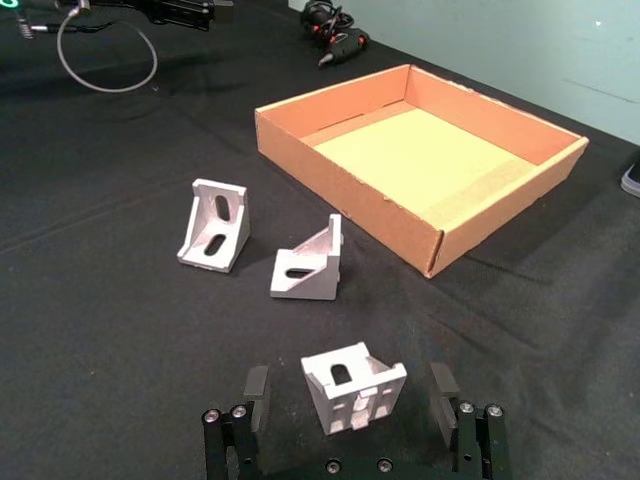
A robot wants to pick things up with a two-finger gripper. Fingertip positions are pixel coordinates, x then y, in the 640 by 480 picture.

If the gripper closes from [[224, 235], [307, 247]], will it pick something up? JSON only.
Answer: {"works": false, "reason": "finger_hits_object"}

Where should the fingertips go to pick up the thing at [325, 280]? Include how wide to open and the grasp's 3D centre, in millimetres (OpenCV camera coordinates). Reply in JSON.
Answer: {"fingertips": [[270, 257], [361, 267]], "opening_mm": 57, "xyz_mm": [-2, 14, 245]}

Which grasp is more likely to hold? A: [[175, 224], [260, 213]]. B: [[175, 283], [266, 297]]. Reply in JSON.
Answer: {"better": "A", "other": "misses"}

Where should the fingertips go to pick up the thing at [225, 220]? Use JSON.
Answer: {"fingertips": [[176, 227], [256, 244]]}

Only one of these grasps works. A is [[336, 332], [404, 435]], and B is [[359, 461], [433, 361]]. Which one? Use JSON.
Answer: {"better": "A", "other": "slips"}

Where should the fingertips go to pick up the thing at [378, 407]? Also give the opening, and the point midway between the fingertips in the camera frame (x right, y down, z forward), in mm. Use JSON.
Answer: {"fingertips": [[277, 427], [425, 388]], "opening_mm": 73, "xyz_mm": [17, 78, 183]}

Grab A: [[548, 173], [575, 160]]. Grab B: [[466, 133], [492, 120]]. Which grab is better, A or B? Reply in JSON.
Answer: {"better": "B", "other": "off_balance"}

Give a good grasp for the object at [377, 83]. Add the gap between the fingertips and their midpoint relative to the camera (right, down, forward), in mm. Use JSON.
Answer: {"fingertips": [[483, 191], [545, 227]], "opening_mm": 54, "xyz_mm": [148, -24, 299]}

